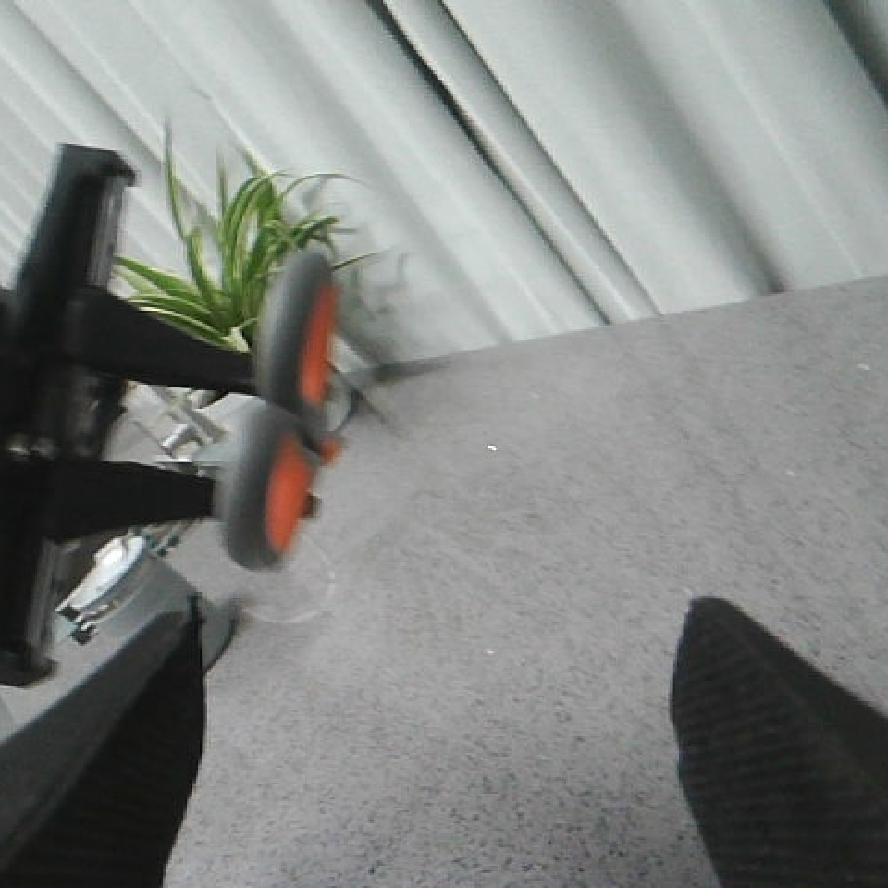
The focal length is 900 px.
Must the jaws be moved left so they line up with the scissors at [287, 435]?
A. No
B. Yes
B.
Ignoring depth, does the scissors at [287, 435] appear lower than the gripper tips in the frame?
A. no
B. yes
A.
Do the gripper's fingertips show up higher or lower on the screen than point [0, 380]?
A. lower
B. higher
A.
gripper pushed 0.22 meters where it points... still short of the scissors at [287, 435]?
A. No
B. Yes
A.
